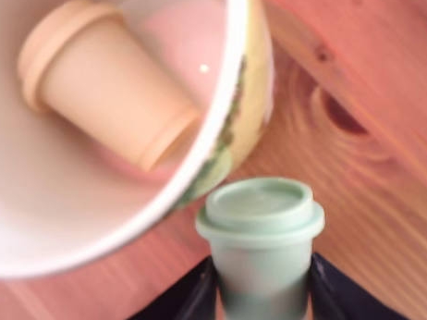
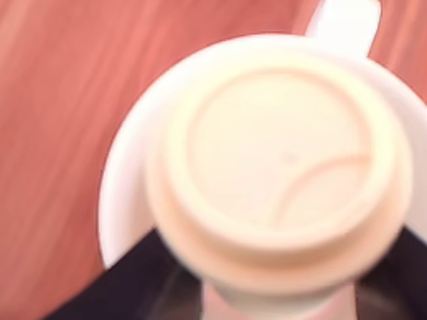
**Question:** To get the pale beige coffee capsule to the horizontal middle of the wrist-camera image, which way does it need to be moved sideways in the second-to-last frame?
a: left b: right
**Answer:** b: right

